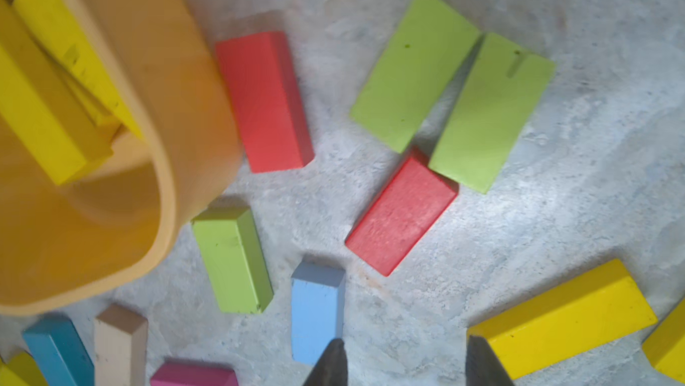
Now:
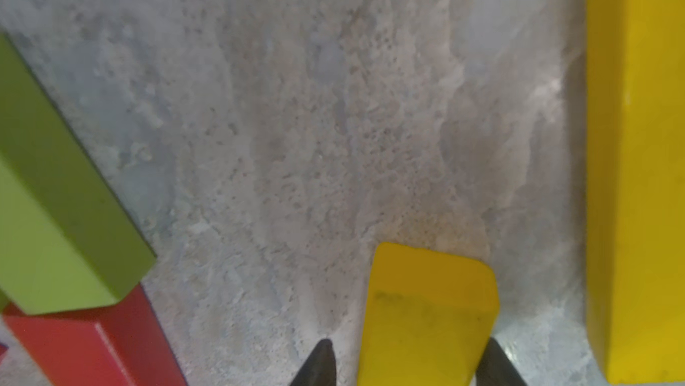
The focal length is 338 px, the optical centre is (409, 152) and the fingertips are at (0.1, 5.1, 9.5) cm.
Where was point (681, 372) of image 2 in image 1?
out of view
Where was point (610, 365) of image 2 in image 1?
[661, 359]
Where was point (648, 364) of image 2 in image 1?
[676, 367]
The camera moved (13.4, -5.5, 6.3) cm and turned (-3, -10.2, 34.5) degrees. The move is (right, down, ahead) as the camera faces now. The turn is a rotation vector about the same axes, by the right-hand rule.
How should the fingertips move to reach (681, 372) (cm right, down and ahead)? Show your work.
Match in image 1: out of view, so can't triangulate
Depth ≈ 7.7 cm
Right of the camera ≈ 6.3 cm
Down from the camera ≈ 4.7 cm
From the fingertips = (right, down, depth) - fingertips = (6.3, 4.7, 7.7) - (0.1, 5.1, 9.5) = (6.2, -0.4, -1.8) cm
Is that point where the fingertips would close? no
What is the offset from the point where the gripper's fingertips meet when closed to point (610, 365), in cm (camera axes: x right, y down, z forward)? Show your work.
Match in image 1: (661, 359)
Lens distortion: small, but non-square pixels can throw off triangulation
Depth ≈ 7.8 cm
Right of the camera ≈ 4.7 cm
Down from the camera ≈ 4.6 cm
From the fingertips = (right, down, depth) - fingertips = (4.7, 4.6, 7.8) - (0.1, 5.1, 9.5) = (4.6, -0.5, -1.7) cm
Is that point where the fingertips would close? maybe
